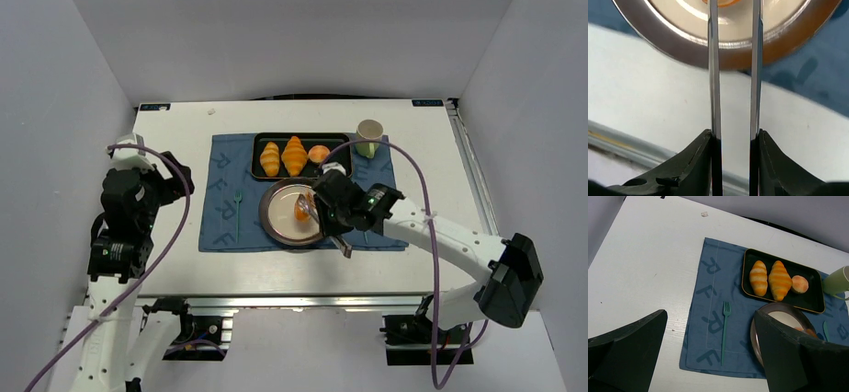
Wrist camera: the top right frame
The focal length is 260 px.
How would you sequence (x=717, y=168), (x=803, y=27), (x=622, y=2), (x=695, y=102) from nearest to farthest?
(x=717, y=168) < (x=803, y=27) < (x=622, y=2) < (x=695, y=102)

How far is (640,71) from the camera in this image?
294 mm

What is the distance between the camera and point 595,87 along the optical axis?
1.026ft

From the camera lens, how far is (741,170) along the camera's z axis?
0.304 metres

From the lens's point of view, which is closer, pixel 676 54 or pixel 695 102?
pixel 676 54

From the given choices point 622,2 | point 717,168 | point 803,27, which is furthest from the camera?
point 622,2

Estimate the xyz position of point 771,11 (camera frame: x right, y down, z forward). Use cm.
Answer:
(4.8, -7.8, 22.9)

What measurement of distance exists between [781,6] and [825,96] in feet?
0.330

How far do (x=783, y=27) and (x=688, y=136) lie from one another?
165 mm

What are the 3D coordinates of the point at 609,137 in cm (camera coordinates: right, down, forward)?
(-13.5, 5.0, 33.1)

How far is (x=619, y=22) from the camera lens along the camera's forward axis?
279 mm

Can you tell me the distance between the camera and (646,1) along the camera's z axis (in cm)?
24.5

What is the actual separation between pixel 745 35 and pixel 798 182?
0.610ft

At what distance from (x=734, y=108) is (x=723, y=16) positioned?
0.098 m

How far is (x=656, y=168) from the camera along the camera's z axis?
92mm

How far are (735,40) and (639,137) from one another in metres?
0.171

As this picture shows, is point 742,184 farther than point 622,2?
Yes

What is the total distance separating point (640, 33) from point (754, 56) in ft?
0.352

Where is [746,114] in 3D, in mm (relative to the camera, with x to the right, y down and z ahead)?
(31, 18, 281)

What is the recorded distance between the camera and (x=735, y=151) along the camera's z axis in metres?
0.298

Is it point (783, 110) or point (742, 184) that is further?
point (742, 184)

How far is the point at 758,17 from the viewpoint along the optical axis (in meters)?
0.229

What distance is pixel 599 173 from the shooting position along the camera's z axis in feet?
1.148
